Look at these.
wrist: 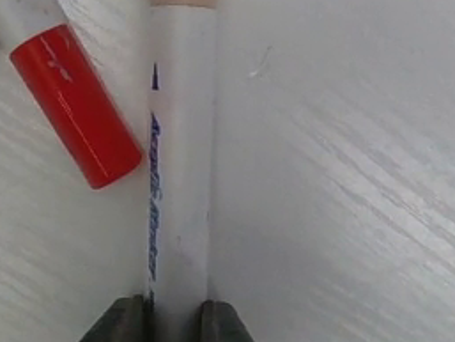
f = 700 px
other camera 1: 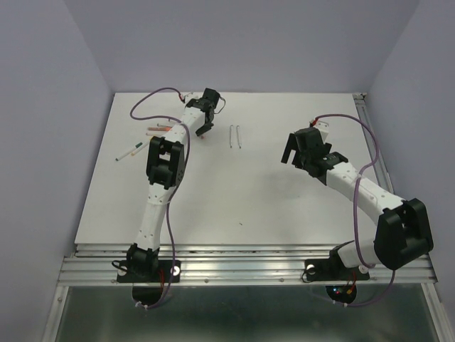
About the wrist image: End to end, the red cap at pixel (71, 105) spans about 3.0 cm.
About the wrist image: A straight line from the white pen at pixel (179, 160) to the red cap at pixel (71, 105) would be 2.2 cm long.
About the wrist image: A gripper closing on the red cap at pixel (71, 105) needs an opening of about 1.1 cm.
